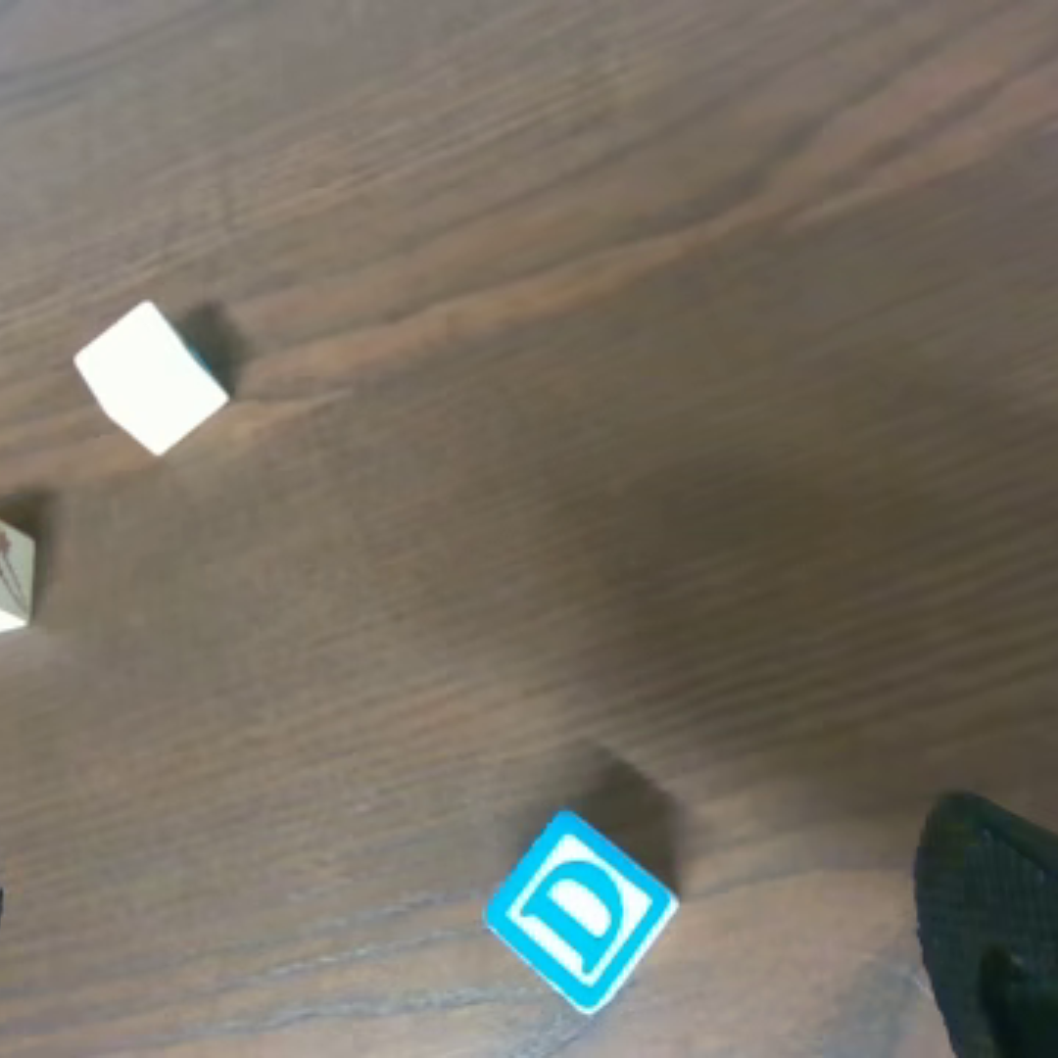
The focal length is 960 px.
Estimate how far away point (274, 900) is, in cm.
24.7
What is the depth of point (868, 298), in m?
0.266
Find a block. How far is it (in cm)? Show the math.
Position in the image: (580, 909)
Edge pixels: (517, 865), (637, 959)
Size in pixels = √((637 - 517)² + (959 - 865)²) = 152 px
Physical size ≈ 3.0 cm
Depth = focal length × physical size / size in pixels = 960 × 3.0 / 152 = 18.9 cm
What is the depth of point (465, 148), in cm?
32.6
